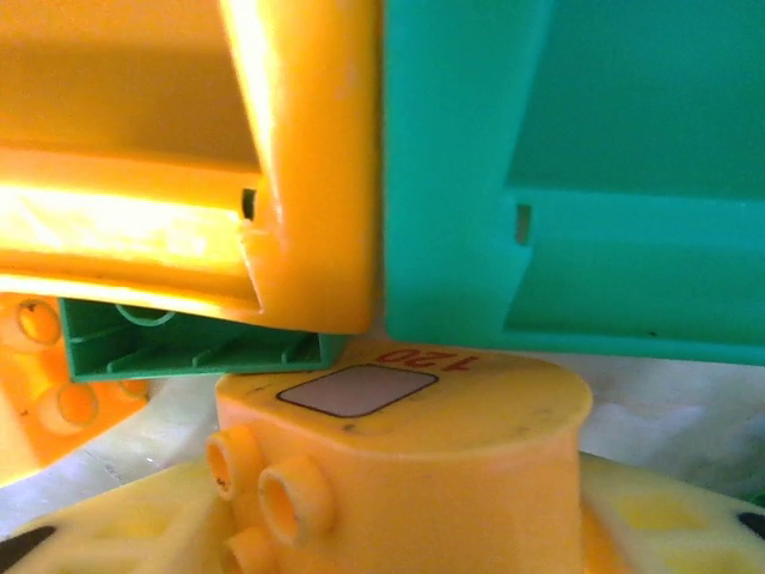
Suppose the image is cut in two down the middle and only the right piece is saved. Is the green lego at (179,344) in the saved piece? no
In pixel coordinates, is x of the green lego at (179,344) minus x of the orange lego at (34,383) negative or positive? positive
Using clock directions with 12 straight ahead, is the green bin at (574,179) nearer 3 o'clock or 9 o'clock for someone behind the camera facing the same way? 3 o'clock
With sorted(objs, key=lambda o: -o.x), would the green bin at (574,179) appear after or before a detection at the image's centre column? before
